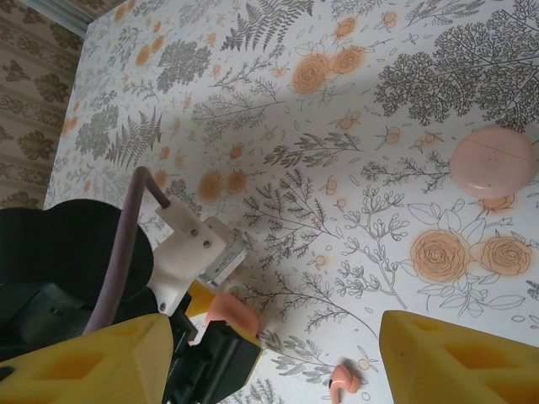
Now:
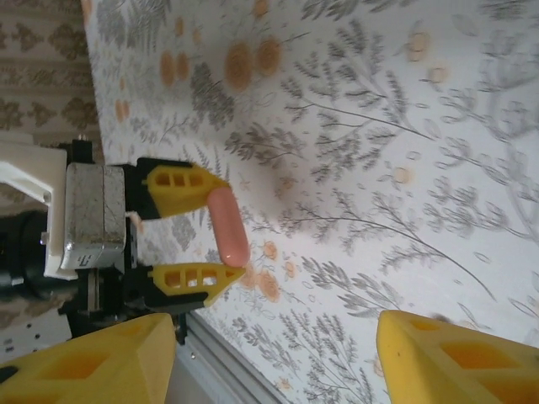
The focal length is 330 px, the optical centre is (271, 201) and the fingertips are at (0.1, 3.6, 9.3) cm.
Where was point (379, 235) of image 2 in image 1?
[306, 303]
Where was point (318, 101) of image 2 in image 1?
[269, 212]
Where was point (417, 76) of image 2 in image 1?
[331, 202]
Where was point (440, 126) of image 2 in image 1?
[343, 231]
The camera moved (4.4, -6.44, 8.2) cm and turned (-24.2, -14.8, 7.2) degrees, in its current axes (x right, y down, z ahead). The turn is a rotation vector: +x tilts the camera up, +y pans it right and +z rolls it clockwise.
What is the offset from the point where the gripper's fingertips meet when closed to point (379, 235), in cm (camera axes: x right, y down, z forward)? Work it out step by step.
In image 1: (306, 303)
Lens distortion: small
Without the rotation = (306, 303) rotated by (24.2, 14.8, -7.2) degrees = (399, 151)
Shift in y = 151 - 235 = -84 px
Pixels from centre = 151 - 201 = -50 px
Depth = (focal length * move down - pixels from centre * move ahead) / shift = (330 * (-6.44) - (-50) * 8.2) / (-84) = (-2125.2 - (-410)) / (-84) = -1715.2 / (-84) = 20.4 cm
Right of the camera = (x - centre x) * depth / focal length = (379 - 271) * 20.4 / 330 = 6.7 cm
Down from the camera = (y - centre y) * depth / focal length = (235 - 201) * 20.4 / 330 = 2.1 cm
From the fingertips = (right, down, depth) - fingertips = (6.7, 2.1, 20.4) - (0.1, 3.6, 9.3) = (6.6, -1.5, 11.1) cm
Between the fingers? no
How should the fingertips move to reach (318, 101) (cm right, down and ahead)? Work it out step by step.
In image 1: (269, 212)
Lens distortion: small
Without the rotation = (269, 212) rotated by (24.2, 14.8, -7.2) degrees = (353, 57)
Shift in y = 57 - 101 = -44 px
Pixels from centre = 57 - 201 = -144 px
Depth = (focal length * move down - pixels from centre * move ahead) / shift = (330 * (-6.44) - (-144) * 8.2) / (-44) = (-2125.2 - (-1180.8)) / (-44) = -944.4 / (-44) = 21.5 cm
Right of the camera = (x - centre x) * depth / focal length = (318 - 271) * 21.5 / 330 = 3.1 cm
Down from the camera = (y - centre y) * depth / focal length = (101 - 201) * 21.5 / 330 = -6.5 cm
From the fingertips = (right, down, depth) - fingertips = (3.1, -6.5, 21.5) - (0.1, 3.6, 9.3) = (3.0, -10.1, 12.2) cm
Between the fingers? no
